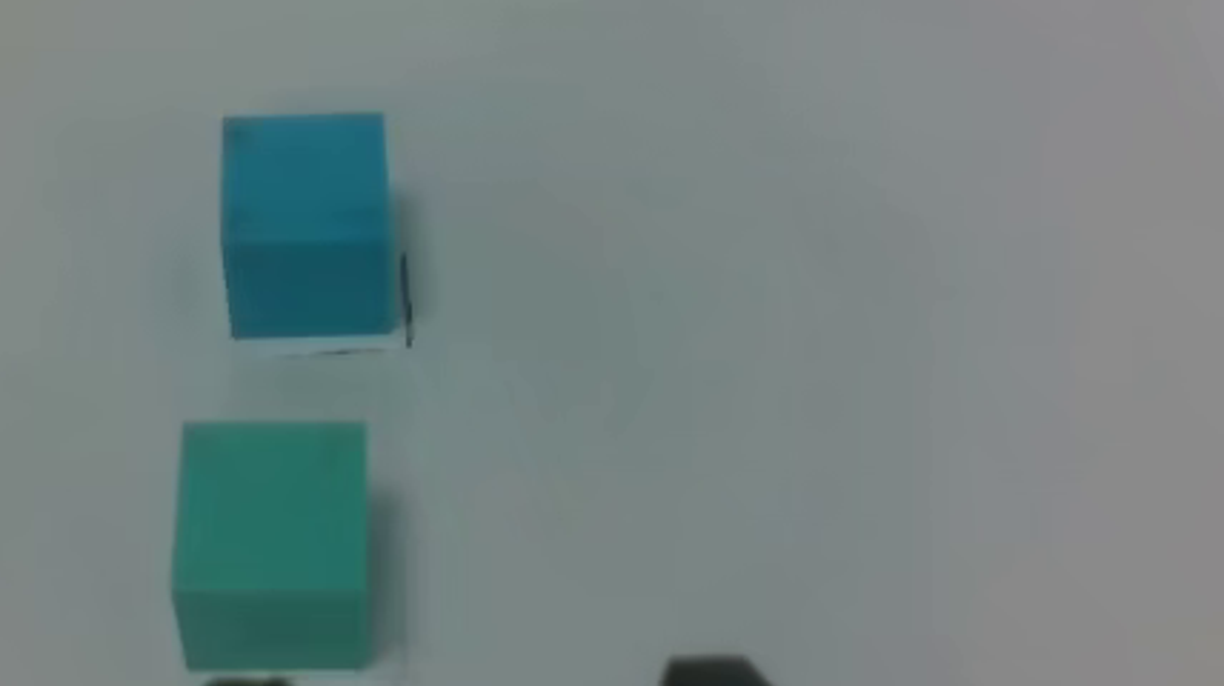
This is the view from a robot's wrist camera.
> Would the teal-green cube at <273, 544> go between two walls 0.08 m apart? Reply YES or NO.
YES
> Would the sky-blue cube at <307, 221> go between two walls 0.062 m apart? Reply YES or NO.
YES
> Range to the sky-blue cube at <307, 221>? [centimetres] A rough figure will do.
About 41 cm from the camera.
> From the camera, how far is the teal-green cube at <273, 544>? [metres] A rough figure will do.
I'd say 0.36 m.
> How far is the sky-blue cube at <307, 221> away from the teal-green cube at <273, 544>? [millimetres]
They're about 85 mm apart.
